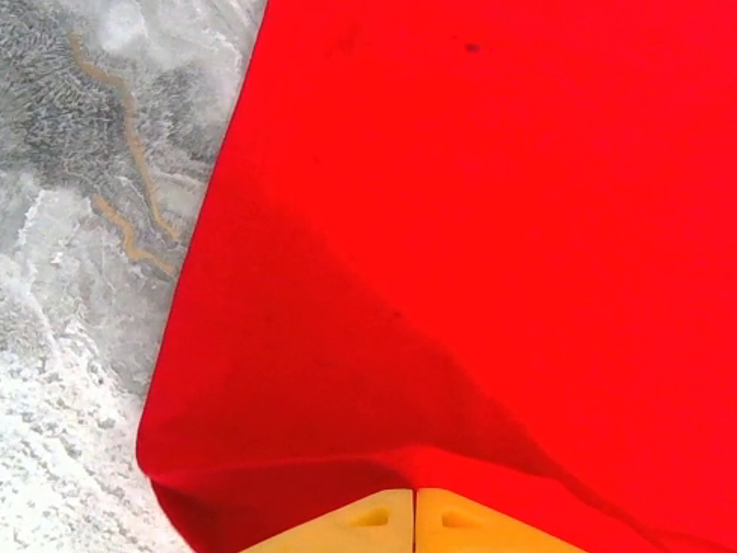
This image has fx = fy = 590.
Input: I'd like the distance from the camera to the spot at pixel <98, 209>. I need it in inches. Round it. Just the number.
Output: 7
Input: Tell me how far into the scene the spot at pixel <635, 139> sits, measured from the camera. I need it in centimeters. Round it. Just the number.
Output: 22
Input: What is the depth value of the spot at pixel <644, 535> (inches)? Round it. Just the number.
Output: 8
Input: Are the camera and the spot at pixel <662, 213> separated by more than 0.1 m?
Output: Yes
